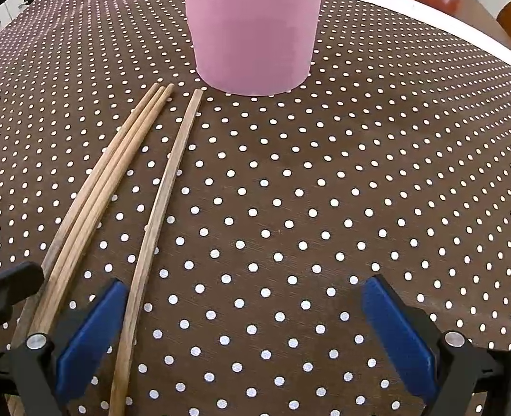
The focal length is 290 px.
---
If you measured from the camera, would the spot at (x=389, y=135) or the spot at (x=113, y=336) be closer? It's the spot at (x=113, y=336).
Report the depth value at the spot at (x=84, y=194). 132 mm or so.
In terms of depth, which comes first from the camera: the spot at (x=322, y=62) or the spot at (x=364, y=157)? The spot at (x=364, y=157) sits closer.
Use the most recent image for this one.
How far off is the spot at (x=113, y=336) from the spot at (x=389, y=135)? I'd say 176 mm.
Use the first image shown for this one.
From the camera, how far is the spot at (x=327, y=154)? Maybe 150 mm.
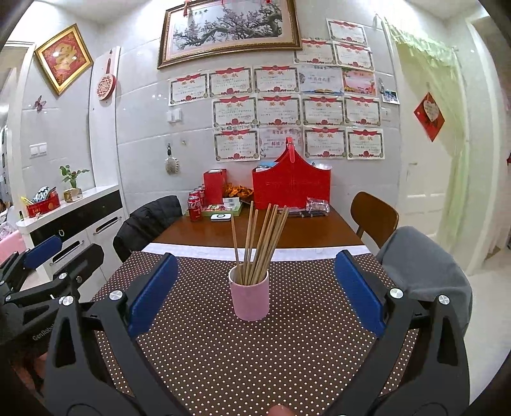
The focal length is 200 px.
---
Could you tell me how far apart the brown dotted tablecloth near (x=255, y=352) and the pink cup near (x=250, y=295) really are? Estimated: 119 mm.
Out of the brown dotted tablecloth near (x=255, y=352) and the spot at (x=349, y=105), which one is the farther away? The spot at (x=349, y=105) is the farther one.
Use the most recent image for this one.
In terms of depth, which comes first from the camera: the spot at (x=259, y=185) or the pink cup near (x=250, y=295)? The pink cup near (x=250, y=295), it seems.
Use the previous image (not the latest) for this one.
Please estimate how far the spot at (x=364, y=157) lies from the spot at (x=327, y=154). About 22 mm, straight-line.
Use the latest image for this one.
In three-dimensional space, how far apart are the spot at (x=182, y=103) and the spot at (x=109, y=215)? I'd say 974 mm.
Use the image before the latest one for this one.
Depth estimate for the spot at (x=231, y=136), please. The spot at (x=231, y=136) sits about 155 mm away.
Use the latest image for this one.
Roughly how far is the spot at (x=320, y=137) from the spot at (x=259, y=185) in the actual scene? roughly 485 mm
